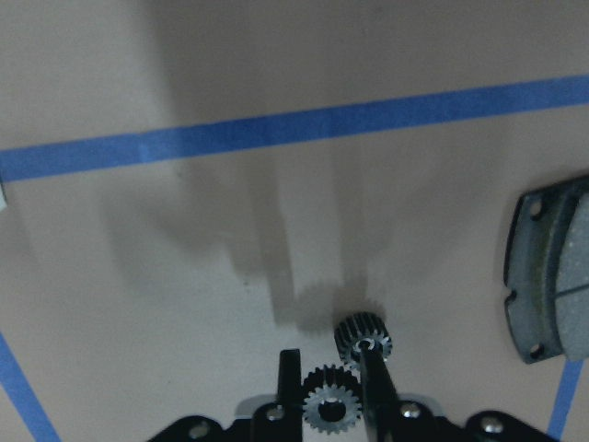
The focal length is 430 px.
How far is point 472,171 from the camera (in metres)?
0.15

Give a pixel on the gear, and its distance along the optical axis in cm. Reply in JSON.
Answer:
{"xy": [329, 409], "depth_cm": 11.5}

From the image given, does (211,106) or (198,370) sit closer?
(211,106)

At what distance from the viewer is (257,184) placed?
0.469ft

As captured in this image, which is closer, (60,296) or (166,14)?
(166,14)

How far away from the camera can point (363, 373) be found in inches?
5.61

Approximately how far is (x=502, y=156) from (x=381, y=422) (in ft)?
0.33

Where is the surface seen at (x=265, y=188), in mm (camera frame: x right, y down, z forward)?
(-11, -12, 144)

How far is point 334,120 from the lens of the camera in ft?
0.45

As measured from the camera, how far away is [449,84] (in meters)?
0.14

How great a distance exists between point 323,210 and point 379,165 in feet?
0.08

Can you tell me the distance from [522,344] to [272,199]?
0.432ft

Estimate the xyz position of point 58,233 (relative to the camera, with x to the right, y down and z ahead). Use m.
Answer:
(-0.079, 0.004, 0.141)

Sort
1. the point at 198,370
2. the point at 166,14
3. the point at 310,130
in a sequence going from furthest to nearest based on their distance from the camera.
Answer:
the point at 198,370 > the point at 310,130 > the point at 166,14

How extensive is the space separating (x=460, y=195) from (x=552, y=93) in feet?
0.14

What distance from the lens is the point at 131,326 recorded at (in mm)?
162

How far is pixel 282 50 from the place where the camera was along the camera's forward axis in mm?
125

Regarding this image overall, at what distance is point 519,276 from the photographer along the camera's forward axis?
6.71 inches
